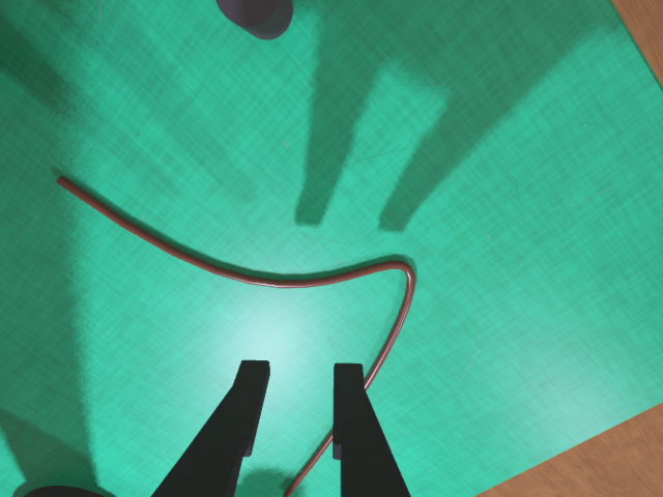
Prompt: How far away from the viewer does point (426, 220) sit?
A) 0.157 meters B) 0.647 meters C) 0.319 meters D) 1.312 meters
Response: A

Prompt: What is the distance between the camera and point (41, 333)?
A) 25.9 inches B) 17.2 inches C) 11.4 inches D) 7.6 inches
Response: D

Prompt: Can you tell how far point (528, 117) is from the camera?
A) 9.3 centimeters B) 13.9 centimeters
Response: B

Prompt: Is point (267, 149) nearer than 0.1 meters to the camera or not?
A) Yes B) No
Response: B

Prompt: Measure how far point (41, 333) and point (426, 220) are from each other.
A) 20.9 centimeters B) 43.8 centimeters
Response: A

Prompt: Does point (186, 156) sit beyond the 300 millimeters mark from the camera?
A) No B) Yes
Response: A

